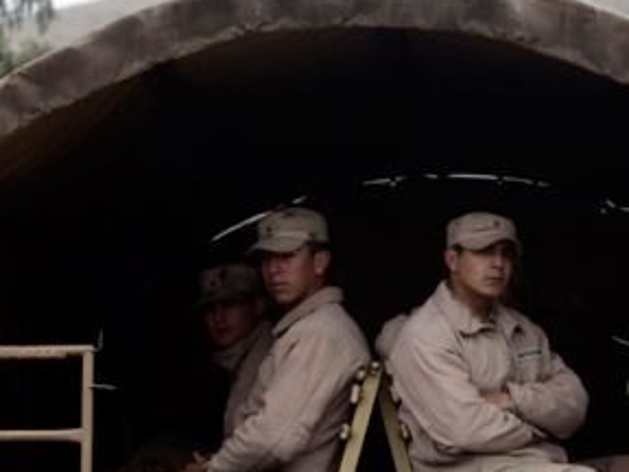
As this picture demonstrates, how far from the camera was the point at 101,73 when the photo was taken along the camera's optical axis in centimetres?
920

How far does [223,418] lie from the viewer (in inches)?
486

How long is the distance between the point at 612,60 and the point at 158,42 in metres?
1.33

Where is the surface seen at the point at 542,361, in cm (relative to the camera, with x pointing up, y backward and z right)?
(-44, -1085, 80)

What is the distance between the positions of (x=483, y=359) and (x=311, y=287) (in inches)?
31.0

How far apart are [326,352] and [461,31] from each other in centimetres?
161

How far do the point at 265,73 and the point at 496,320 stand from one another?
1183mm

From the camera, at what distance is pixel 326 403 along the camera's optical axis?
1023cm

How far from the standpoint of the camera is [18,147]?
32.1ft

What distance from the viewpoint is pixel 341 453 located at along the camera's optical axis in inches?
409

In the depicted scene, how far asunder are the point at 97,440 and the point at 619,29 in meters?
4.02

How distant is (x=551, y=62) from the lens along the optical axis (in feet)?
33.0

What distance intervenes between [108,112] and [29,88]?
44.8 inches

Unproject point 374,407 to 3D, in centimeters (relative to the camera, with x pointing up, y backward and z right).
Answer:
(-57, -1040, 20)

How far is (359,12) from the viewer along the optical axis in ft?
29.9

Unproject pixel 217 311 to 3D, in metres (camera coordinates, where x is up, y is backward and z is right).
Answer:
(-0.29, -12.01, -0.37)

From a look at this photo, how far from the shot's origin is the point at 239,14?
30.0 feet

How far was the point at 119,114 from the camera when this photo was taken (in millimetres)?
10557
